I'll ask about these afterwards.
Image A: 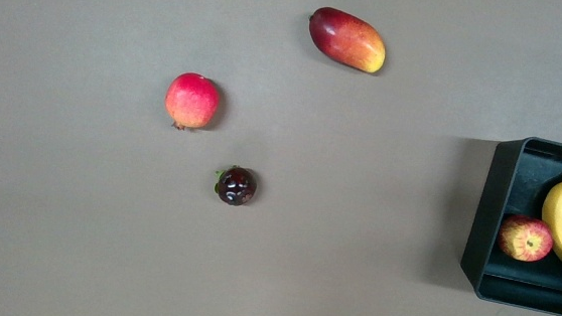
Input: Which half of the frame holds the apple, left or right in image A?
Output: Right.
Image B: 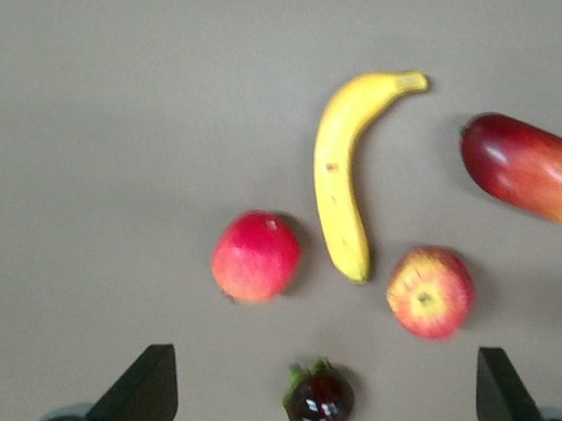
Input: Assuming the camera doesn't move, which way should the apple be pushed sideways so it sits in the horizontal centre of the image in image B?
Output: Left.
